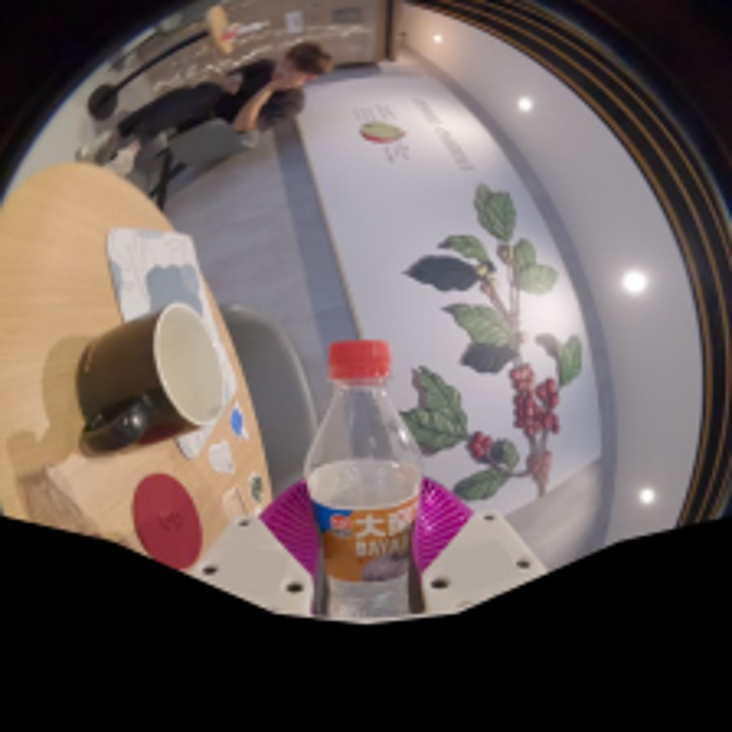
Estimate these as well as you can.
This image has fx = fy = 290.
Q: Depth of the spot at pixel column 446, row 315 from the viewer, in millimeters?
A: 1203mm
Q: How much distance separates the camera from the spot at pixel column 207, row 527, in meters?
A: 0.216m
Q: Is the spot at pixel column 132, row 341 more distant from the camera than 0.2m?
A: nope
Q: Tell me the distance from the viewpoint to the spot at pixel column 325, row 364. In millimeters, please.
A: 1182mm
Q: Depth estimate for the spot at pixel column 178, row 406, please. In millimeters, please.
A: 122mm
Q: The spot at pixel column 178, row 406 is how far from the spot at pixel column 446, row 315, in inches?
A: 46.9in
